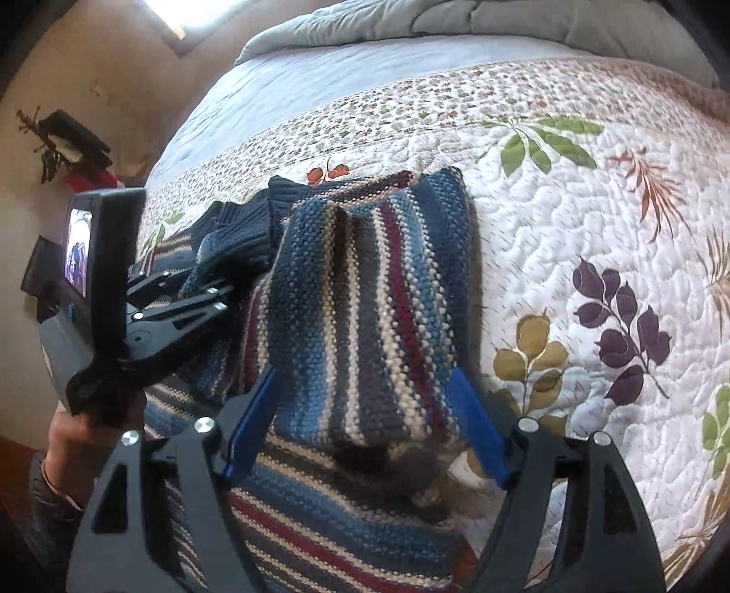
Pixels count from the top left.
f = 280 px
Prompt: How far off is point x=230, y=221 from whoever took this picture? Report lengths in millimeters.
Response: 291

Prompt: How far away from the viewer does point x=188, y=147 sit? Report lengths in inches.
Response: 24

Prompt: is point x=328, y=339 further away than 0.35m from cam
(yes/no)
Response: no

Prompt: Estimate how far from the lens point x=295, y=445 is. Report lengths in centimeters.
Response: 15

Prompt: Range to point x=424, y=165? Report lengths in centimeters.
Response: 22

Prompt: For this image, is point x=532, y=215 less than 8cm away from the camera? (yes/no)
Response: no

